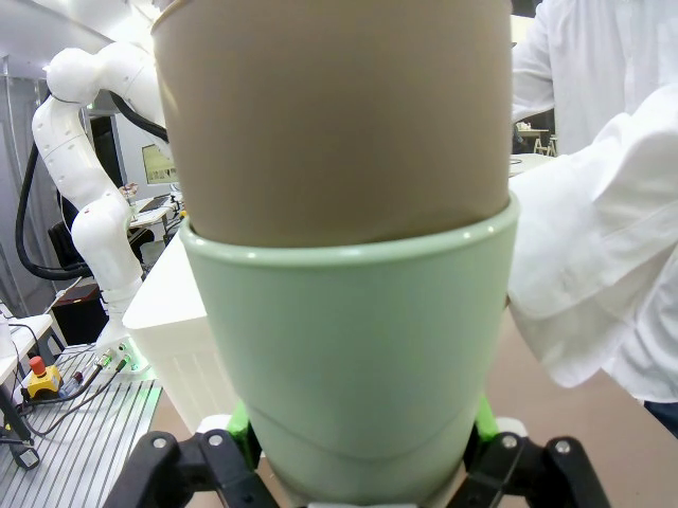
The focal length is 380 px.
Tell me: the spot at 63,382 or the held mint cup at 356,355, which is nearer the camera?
The held mint cup at 356,355
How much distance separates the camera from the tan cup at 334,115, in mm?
49 millimeters
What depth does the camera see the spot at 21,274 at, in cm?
326.7 centimeters
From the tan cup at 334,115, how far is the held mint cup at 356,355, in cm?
3.8 centimeters
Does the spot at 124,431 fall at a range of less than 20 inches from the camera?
No
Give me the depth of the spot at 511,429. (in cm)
9.7 centimeters
